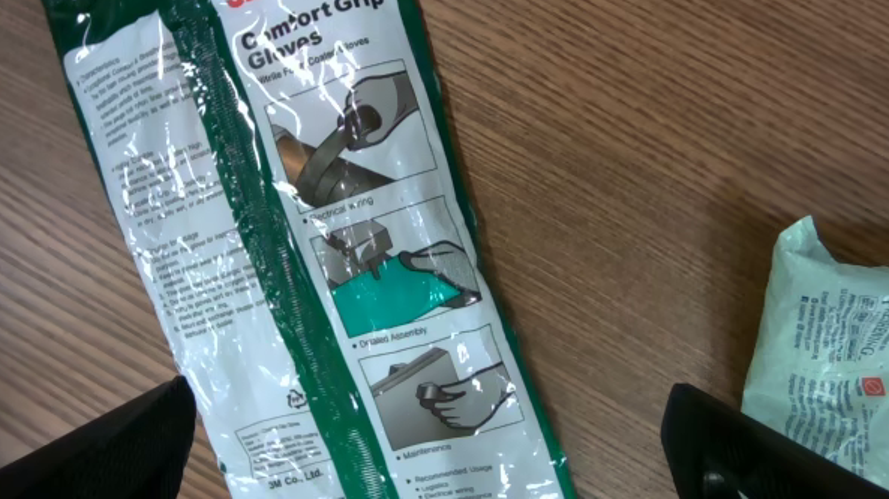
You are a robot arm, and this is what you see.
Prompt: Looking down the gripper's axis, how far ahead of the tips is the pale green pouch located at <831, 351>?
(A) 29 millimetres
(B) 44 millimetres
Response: (B) 44 millimetres

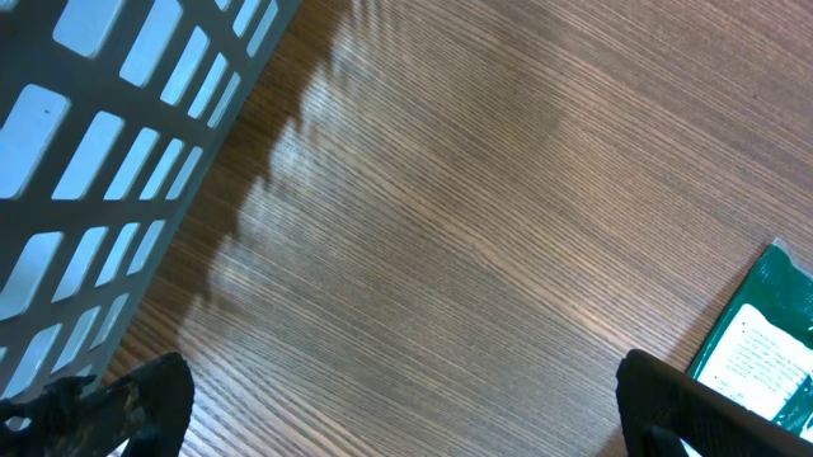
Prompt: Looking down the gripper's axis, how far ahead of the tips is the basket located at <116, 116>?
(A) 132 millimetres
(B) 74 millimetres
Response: (B) 74 millimetres

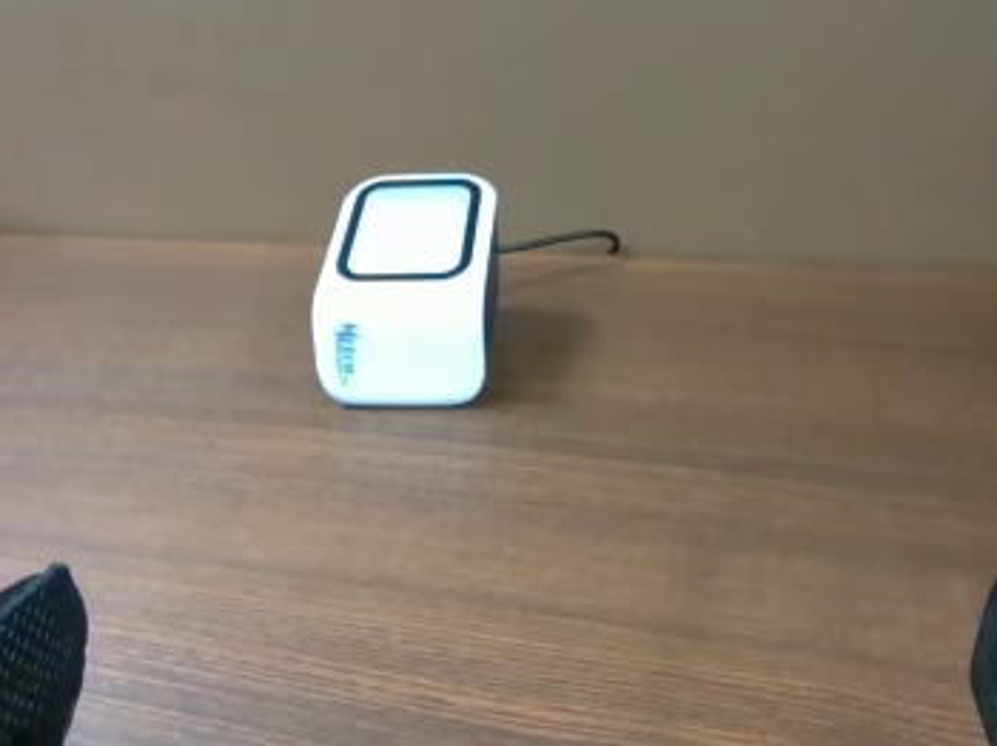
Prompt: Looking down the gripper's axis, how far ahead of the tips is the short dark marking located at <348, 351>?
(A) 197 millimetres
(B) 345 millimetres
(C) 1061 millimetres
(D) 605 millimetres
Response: (B) 345 millimetres

